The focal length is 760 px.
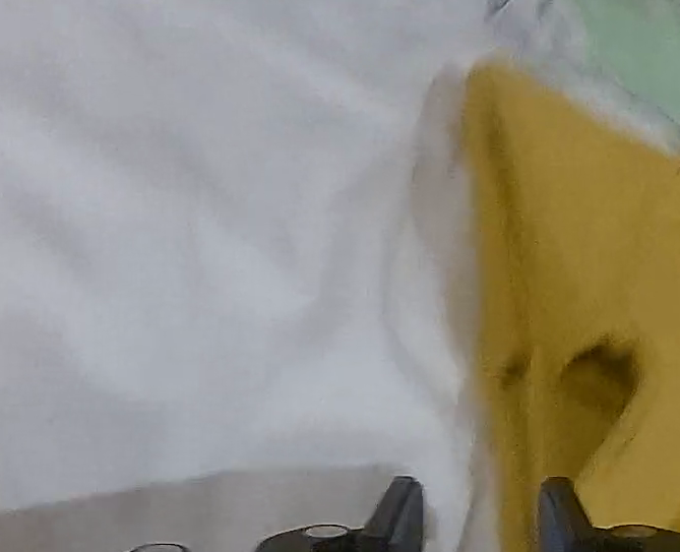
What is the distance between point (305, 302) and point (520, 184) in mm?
94

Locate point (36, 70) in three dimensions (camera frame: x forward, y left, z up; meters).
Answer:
(0.202, 0.090, 0.059)

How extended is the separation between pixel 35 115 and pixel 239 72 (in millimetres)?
75

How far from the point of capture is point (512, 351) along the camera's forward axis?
21.0cm

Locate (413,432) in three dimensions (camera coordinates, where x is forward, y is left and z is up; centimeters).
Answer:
(18.7, -1.8, -3.9)

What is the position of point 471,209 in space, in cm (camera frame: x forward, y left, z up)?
(25.7, -4.5, 2.3)

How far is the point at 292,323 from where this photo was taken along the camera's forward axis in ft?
0.626

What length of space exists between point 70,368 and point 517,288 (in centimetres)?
13.2

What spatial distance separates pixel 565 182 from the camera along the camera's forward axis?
0.258 m

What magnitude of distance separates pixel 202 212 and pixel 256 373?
0.048 m

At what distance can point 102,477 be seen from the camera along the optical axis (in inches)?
5.67

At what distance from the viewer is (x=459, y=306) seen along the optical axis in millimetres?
223

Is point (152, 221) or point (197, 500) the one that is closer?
point (197, 500)

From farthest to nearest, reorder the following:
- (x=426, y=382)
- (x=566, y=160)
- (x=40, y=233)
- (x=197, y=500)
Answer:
(x=566, y=160) > (x=426, y=382) > (x=40, y=233) > (x=197, y=500)

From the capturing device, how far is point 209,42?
247 mm

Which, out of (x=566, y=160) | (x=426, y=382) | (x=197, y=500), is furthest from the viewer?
(x=566, y=160)

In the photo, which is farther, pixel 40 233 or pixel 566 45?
pixel 566 45

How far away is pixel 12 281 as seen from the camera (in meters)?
0.161

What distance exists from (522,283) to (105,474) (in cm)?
13.5

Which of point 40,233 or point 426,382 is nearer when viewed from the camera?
point 40,233

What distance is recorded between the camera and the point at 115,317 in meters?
0.168

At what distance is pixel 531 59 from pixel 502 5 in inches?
2.13

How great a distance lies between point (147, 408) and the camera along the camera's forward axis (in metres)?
0.158
